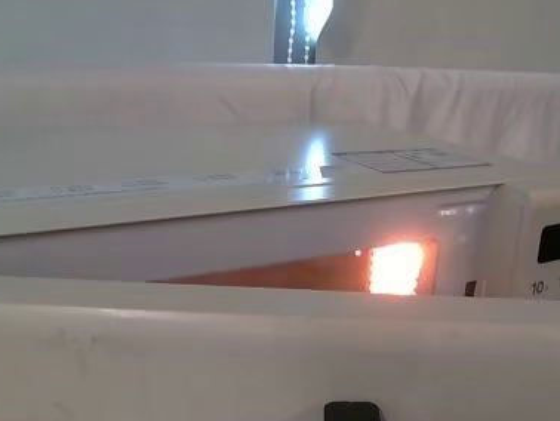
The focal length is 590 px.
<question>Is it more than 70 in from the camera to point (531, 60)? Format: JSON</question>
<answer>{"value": false}</answer>
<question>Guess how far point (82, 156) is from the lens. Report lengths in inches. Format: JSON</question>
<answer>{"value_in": 14.5}</answer>
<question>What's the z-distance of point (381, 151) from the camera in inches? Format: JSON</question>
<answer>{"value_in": 16.5}</answer>
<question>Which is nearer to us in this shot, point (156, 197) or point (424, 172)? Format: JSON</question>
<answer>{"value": "point (156, 197)"}</answer>
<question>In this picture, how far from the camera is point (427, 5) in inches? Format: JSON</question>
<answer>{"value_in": 35.6}</answer>
